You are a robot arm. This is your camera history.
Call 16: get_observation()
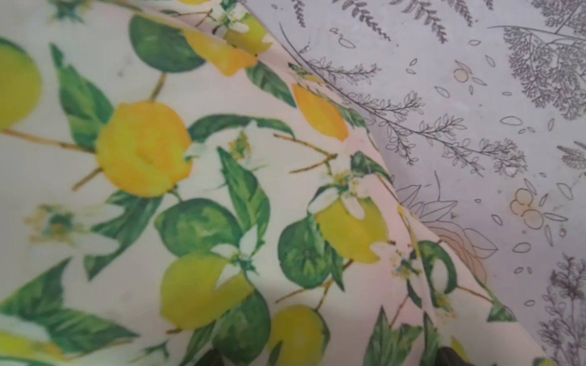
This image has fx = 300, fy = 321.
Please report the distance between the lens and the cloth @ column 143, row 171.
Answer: 9.0 cm
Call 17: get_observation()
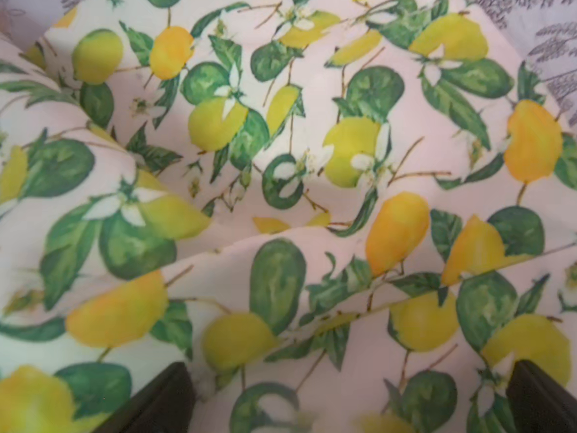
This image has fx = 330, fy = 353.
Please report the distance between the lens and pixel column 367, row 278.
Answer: 10.3 cm
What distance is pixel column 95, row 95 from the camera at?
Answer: 16.4 cm
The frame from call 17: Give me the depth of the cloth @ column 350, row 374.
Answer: 10.6 cm
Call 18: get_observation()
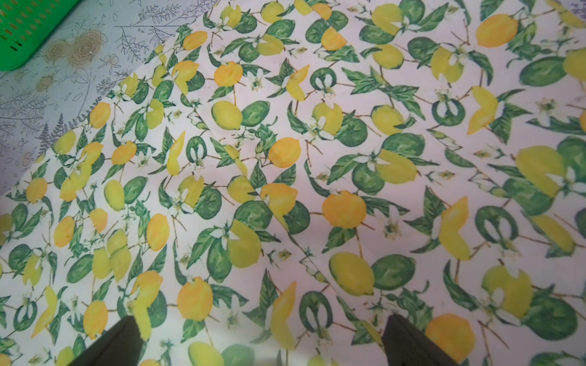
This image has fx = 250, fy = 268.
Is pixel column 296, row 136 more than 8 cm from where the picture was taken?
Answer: Yes
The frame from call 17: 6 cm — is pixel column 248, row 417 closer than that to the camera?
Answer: No
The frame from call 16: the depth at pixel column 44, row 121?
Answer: 8.4 cm
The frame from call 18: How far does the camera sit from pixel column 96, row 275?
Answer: 17.8 cm
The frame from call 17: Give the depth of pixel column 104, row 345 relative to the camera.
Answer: 10.6 cm
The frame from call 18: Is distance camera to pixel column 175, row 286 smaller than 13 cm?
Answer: No
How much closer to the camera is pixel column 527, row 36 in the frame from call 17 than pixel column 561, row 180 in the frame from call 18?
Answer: 5.9 cm
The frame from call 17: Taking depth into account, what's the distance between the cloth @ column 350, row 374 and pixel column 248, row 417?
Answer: 3.3 cm
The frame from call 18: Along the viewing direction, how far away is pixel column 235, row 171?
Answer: 18.9 cm
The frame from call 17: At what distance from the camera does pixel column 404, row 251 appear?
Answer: 10.3 cm
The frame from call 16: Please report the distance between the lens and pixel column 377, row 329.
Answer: 8.5 cm
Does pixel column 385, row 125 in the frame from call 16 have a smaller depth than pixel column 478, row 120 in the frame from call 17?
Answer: No
